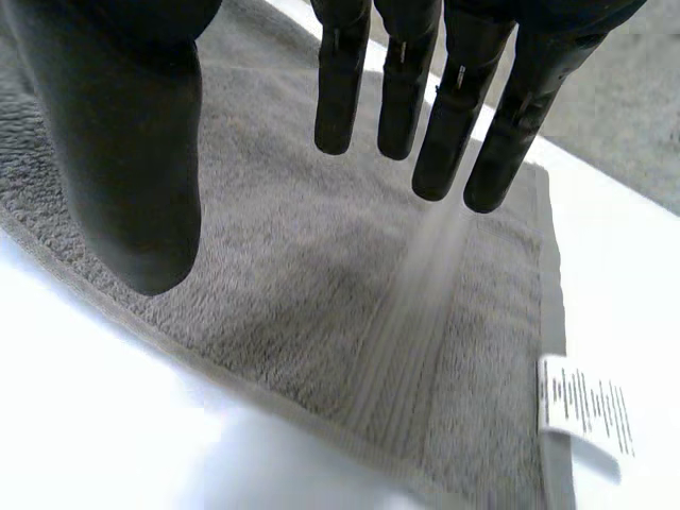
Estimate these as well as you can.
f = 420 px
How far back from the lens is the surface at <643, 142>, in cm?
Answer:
53.5
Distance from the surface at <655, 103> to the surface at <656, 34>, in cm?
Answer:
7.9
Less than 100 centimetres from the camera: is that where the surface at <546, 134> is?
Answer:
Yes
